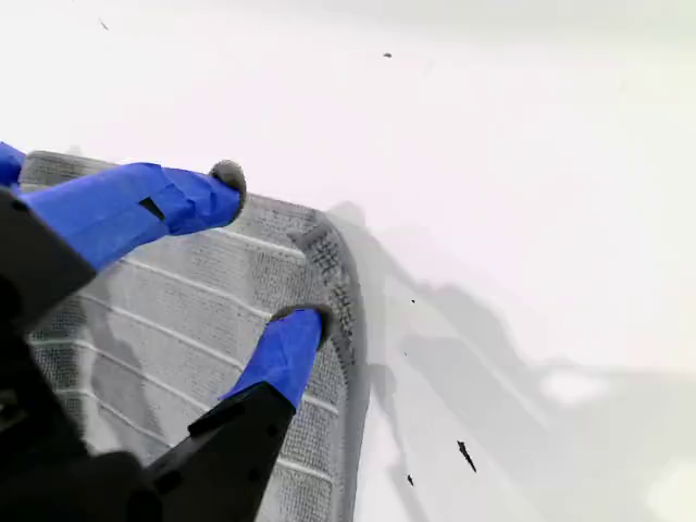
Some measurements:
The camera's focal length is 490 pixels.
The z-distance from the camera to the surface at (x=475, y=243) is 5.4 inches.
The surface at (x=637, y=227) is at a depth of 4.7 inches.
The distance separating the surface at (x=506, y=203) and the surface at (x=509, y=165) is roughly 0.4 inches.
